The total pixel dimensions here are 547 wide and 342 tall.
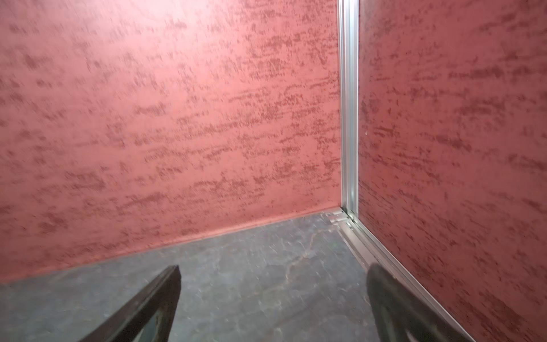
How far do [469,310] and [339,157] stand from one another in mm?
354

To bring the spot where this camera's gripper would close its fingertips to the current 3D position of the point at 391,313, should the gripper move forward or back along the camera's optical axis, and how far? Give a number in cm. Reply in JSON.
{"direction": "back", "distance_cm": 1.8}

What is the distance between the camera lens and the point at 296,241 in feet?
1.474

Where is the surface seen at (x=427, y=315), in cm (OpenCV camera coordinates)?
(5.5, 4.8, 6.7)

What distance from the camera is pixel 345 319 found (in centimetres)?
28.9

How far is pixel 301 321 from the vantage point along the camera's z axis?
296mm

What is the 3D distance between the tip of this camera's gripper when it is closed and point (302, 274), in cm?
31.5

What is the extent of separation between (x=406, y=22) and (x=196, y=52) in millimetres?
393

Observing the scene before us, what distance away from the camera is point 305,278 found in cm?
36.0

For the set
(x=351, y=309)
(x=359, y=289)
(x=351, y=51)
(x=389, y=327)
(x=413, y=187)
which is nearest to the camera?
(x=389, y=327)

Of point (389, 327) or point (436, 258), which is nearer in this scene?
point (389, 327)

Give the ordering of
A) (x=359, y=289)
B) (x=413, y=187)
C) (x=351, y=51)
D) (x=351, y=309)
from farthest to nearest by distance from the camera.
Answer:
(x=351, y=51), (x=413, y=187), (x=359, y=289), (x=351, y=309)

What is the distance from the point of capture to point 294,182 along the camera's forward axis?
539 millimetres

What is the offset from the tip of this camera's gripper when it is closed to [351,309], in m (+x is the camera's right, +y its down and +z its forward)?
(0.127, 0.157, 0.204)

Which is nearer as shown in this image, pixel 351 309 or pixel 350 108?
pixel 351 309

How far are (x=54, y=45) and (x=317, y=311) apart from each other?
0.672 meters

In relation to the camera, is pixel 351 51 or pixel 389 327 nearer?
pixel 389 327

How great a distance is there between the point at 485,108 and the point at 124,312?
0.362 m

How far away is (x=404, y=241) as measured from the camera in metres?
0.402

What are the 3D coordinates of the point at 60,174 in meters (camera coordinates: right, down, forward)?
(-0.485, 0.016, 0.444)

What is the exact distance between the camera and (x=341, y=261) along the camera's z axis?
0.383 m

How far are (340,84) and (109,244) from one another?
71.7 centimetres

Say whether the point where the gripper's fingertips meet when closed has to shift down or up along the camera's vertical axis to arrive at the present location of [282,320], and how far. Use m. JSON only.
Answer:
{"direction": "down", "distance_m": 0.174}

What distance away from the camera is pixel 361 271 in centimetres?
35.7

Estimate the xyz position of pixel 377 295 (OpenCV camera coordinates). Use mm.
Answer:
(48, 54, 86)

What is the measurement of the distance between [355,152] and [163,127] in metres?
0.482

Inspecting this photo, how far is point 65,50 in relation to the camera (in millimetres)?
383
